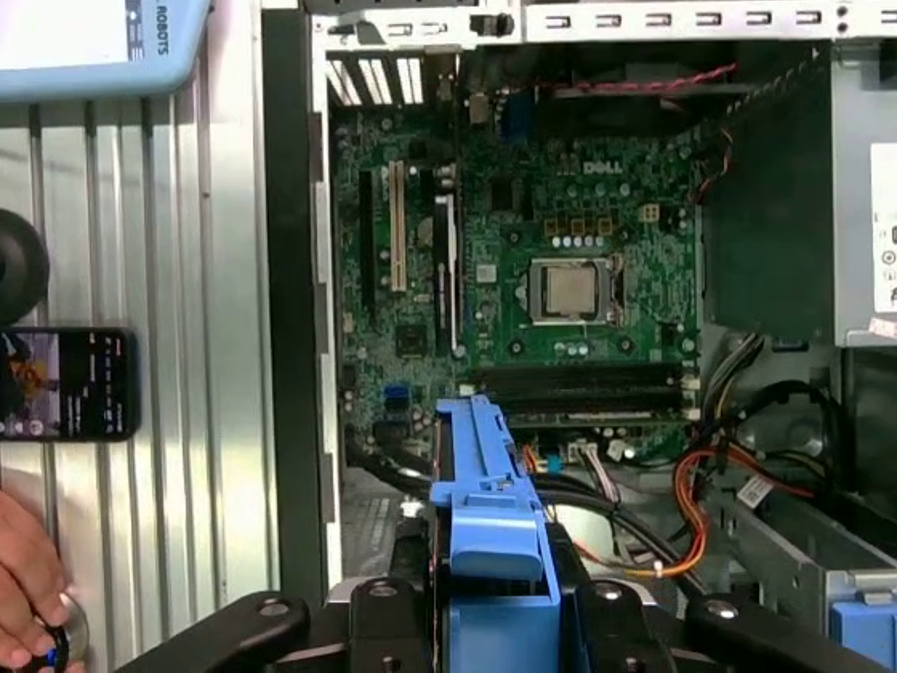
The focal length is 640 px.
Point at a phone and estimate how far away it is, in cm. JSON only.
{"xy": [37, 385], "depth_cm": 43.5}
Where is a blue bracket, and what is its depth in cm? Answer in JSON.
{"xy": [503, 628], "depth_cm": 11.3}
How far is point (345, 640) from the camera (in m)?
0.10
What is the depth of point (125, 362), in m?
0.43
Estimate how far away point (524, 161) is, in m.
0.43
